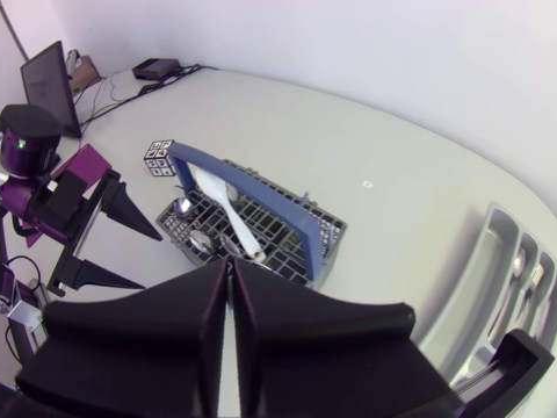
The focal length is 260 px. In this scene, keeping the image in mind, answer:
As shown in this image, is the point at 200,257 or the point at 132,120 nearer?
the point at 200,257

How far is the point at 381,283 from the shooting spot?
383 mm

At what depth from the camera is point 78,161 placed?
0.65 m

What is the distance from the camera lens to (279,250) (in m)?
0.30

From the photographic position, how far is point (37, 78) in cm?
64.9

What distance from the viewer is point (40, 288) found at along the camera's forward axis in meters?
0.37

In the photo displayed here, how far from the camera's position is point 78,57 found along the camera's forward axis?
2.973 feet

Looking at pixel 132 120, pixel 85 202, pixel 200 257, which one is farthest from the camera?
pixel 132 120

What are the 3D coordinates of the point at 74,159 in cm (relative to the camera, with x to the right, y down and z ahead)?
(-66.2, -15.9, 66.7)

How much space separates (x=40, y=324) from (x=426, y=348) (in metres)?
0.67

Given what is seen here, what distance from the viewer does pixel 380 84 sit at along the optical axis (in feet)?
1.95

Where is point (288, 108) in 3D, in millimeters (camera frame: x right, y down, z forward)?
(32, -267, 672)

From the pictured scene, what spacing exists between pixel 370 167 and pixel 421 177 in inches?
4.57

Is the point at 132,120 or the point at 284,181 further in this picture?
the point at 132,120

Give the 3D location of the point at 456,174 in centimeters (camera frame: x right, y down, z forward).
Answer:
(40.4, -6.8, 49.0)

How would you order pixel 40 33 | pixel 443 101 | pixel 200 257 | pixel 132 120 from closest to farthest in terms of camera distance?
pixel 200 257 < pixel 443 101 < pixel 132 120 < pixel 40 33

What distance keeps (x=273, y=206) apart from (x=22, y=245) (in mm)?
758

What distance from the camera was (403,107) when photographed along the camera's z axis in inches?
23.70

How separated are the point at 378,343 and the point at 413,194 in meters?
0.50

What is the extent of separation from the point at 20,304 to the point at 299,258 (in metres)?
0.50

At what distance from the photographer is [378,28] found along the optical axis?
1.567 feet

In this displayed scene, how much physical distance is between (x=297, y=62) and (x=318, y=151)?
32.9 cm

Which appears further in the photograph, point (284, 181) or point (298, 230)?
point (284, 181)
